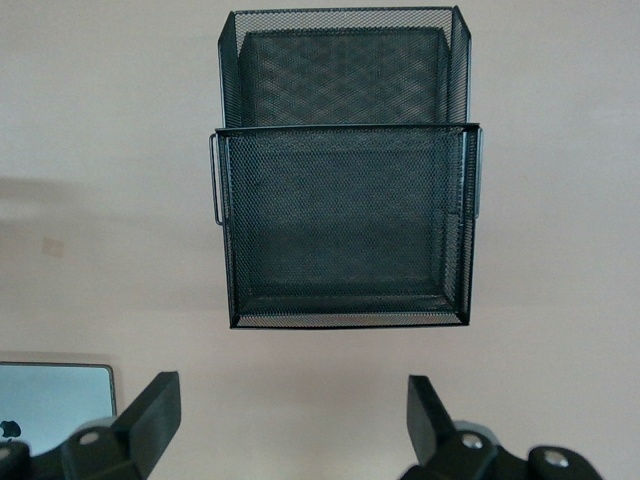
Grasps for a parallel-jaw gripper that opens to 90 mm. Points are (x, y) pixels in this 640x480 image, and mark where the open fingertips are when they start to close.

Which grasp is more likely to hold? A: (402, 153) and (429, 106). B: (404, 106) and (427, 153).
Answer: A

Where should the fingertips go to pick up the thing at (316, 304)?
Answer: [[346, 334], [347, 293]]

